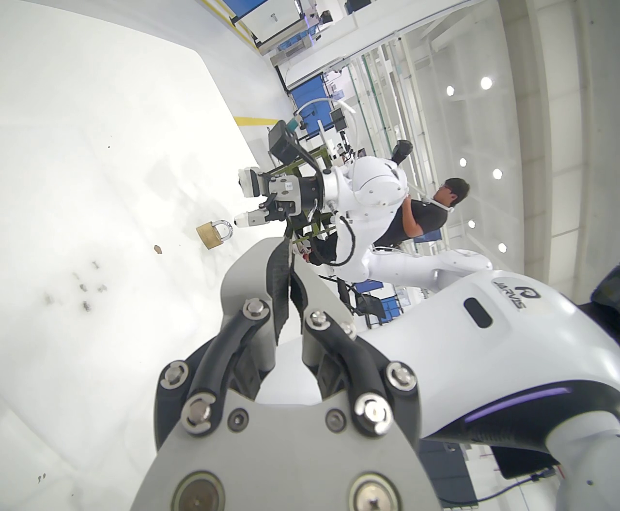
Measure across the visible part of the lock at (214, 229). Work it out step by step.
Physical span ≈ 4.4 cm
Endpoints: (210, 221), (222, 244)
Span in the image = √((222 - 210)² + (244 - 221)²) = 26 px
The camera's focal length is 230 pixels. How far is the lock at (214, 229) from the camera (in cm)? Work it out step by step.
Depth = focal length × physical span / span in the image = 230 × 4.4 / 26 = 38.9 cm
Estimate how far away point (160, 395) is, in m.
0.07
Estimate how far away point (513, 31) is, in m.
2.74
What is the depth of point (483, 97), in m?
3.70
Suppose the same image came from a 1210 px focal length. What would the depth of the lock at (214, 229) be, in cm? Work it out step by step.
Depth = focal length × physical span / span in the image = 1210 × 4.4 / 26 = 204.8 cm
